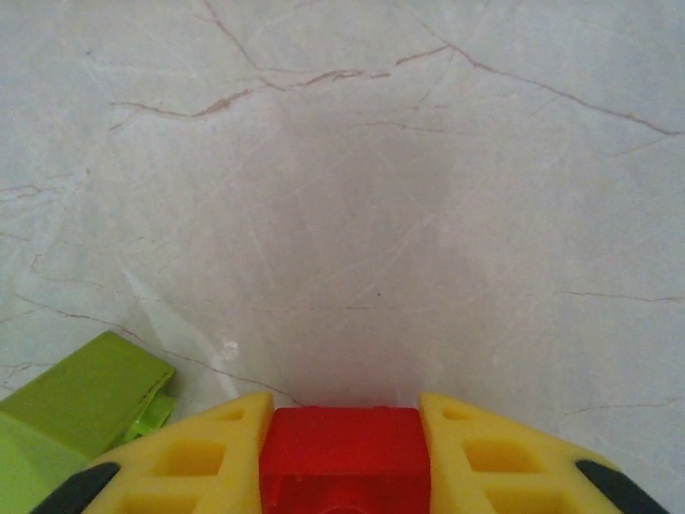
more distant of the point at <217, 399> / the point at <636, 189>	The point at <217, 399>.
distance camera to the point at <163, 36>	83 millimeters.
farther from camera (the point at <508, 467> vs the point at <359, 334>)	The point at <359, 334>.
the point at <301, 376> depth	98 millimeters.
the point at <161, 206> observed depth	91 millimeters.
